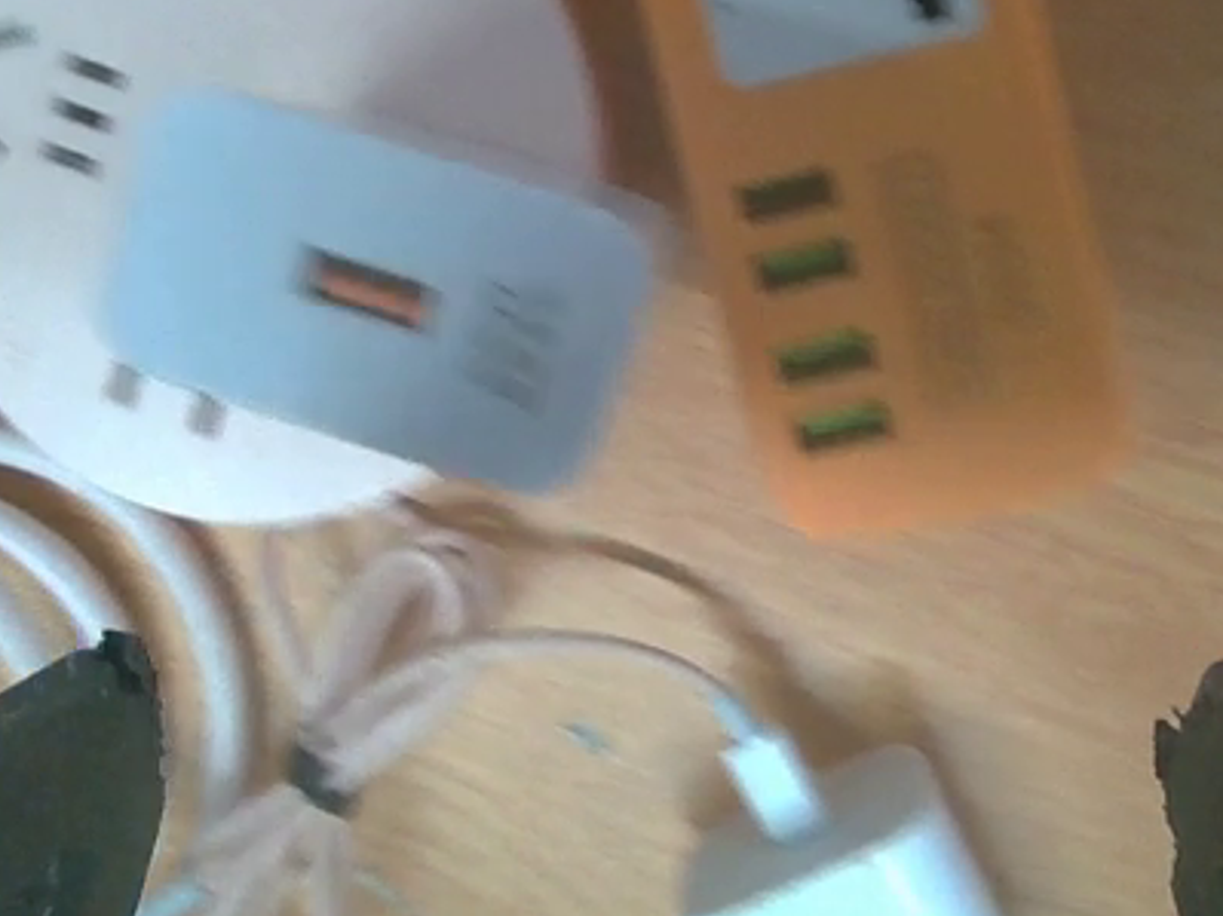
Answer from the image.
(1) If someone looks at this photo as it is, which side, right or left, should they search for the white charger plug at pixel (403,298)?
Solution: left
(2) If you covered the half of the photo that does show the white charger plug, which half would stay visible, right or left?
Solution: right
